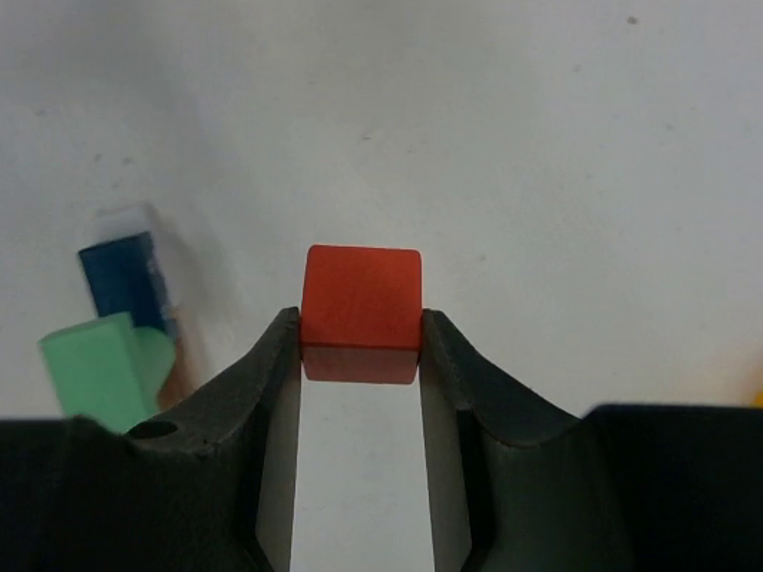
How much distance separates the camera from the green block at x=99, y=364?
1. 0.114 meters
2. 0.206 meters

2

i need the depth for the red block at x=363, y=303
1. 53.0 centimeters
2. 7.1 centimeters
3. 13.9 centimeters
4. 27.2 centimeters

3

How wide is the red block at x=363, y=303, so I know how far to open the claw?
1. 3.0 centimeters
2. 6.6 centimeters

1

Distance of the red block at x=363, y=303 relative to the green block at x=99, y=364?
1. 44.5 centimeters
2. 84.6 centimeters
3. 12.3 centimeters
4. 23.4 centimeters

3

